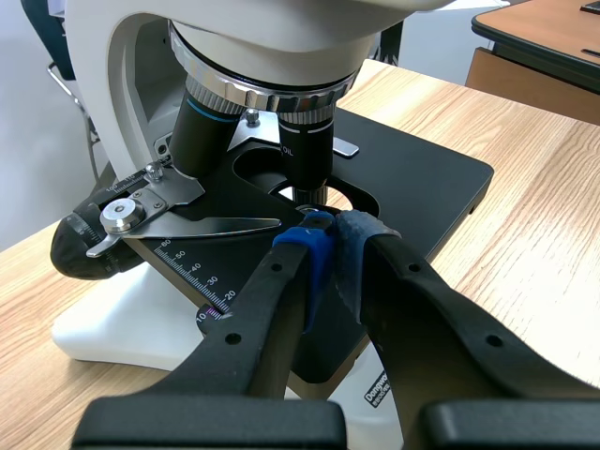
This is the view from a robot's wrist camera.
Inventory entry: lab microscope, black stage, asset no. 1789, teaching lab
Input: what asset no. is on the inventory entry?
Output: Asset no. 1789
Input: At what distance from the camera does pixel 409,32 appear? Tell me briefly.
Output: About 60.6 inches.
Input: Out of pixel 427,357 and the objective lens seen at 304,150, which one is the farther away? Answer in a sentence.
Output: I'd go with the objective lens seen at 304,150.
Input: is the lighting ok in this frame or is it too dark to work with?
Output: Lighting is fine, the scene is bright and easy to make out.
Input: Tell which is farther away: pixel 500,227 or pixel 422,397. Answer in a sentence.
Output: The farther one is pixel 500,227.
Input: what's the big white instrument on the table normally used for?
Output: It's a microscope, used for looking at very small things under magnification.
Input: What is the Euclidean distance between the objective lens seen at 304,150 and pixel 579,252? Answer in a sentence.
Output: My estimate is 14.1 inches.
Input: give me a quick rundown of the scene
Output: A white microscope with a black stage sits on a light wood-grain table. Black gripper fingers with bluish tips reach in over the stage, near the lenses. Part of another brown-topped table or desk shows at the upper right.
